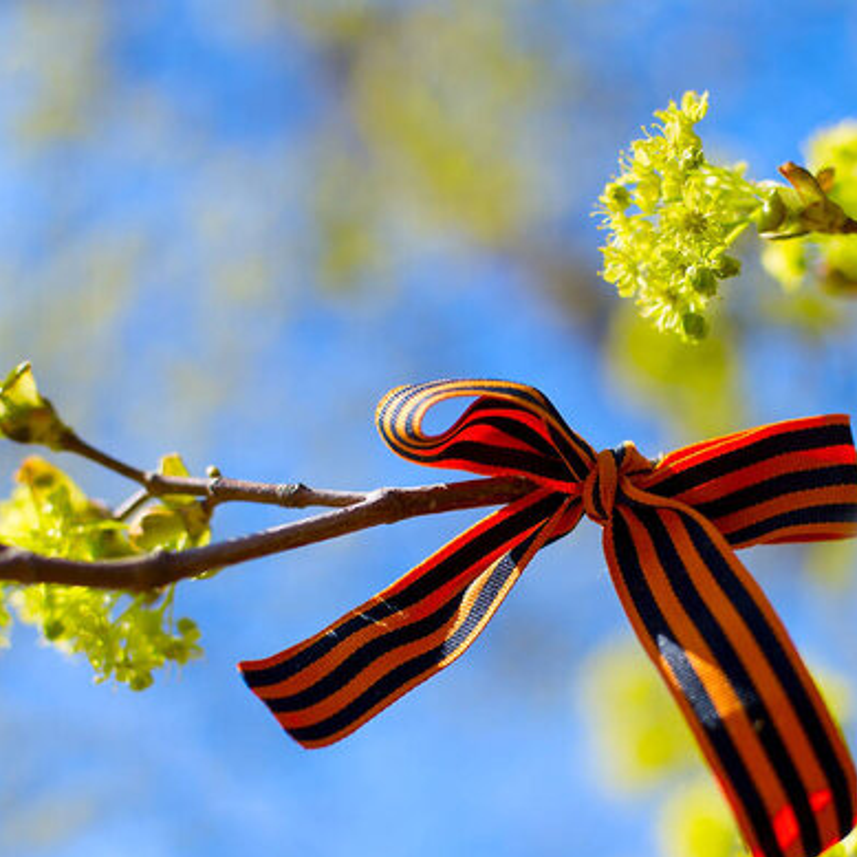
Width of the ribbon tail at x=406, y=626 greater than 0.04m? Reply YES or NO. NO
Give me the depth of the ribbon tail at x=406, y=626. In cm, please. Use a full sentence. The depth of the ribbon tail at x=406, y=626 is 39.3cm.
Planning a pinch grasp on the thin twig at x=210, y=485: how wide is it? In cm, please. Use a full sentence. A gripper closing on the thin twig at x=210, y=485 needs an opening of about 0.5cm.
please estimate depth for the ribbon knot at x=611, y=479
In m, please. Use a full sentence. In this image, the depth of the ribbon knot at x=611, y=479 is roughly 0.393m.
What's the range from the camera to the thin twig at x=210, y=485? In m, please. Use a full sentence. Seen from the camera, the thin twig at x=210, y=485 lies at a depth of 0.405m.
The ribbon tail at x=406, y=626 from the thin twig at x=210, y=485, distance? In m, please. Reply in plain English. Straight-line distance, the ribbon tail at x=406, y=626 to the thin twig at x=210, y=485: 0.056m.
